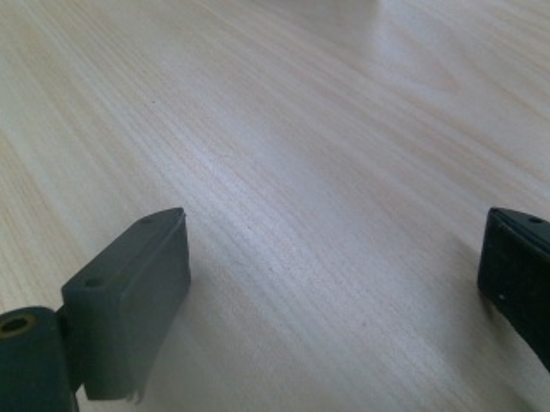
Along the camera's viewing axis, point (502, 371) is 0.091 meters out.
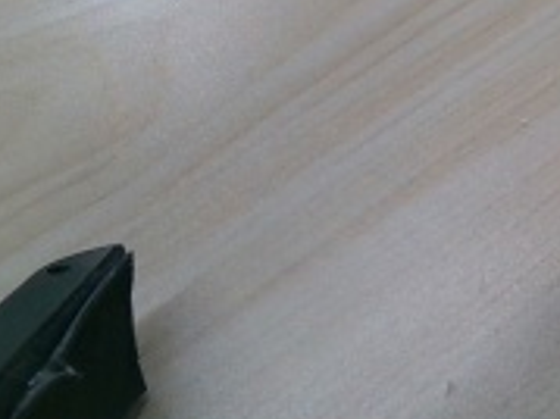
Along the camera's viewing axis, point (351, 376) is 0.109 meters out.
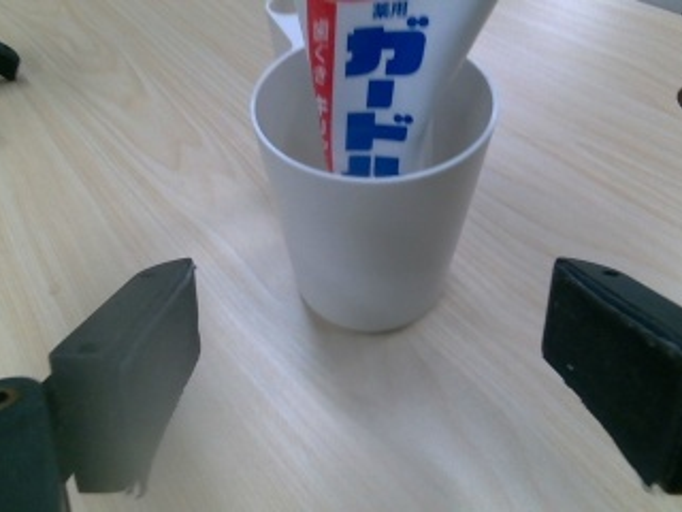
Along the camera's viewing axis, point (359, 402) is 0.185 meters out.
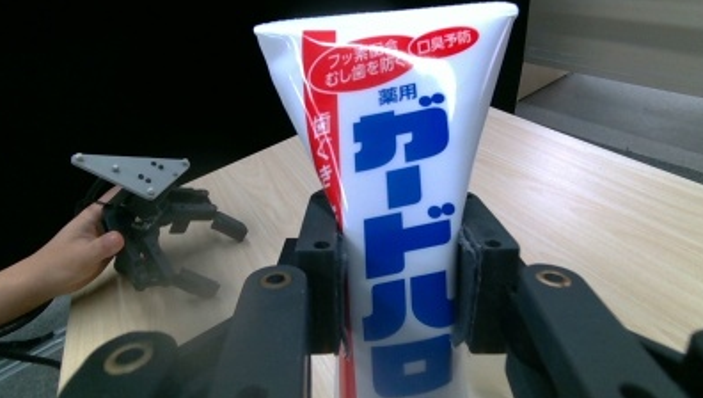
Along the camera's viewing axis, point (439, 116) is 0.078 meters out.
